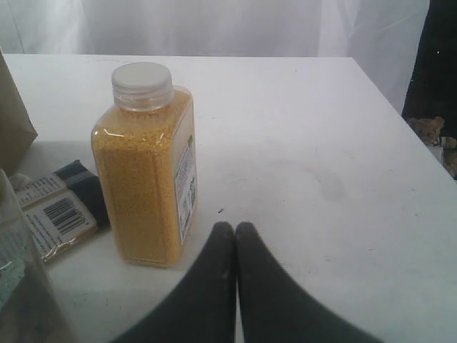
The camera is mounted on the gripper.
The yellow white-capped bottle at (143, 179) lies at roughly 24 cm from the camera.
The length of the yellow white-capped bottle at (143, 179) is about 16 cm.
